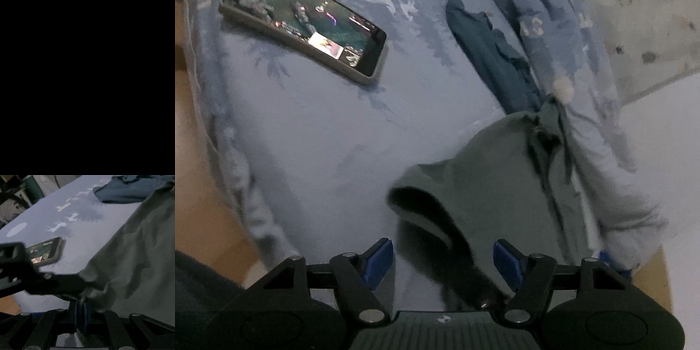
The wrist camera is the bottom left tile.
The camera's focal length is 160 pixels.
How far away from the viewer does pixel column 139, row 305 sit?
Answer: Its depth is about 15.1 cm.
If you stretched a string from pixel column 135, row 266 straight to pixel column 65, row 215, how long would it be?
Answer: About 30.6 cm.
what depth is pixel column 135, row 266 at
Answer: Depth: 19.5 cm.
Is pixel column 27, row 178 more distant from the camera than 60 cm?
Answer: yes
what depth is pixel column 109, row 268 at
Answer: About 19.7 cm from the camera.
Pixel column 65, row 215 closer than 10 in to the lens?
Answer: no
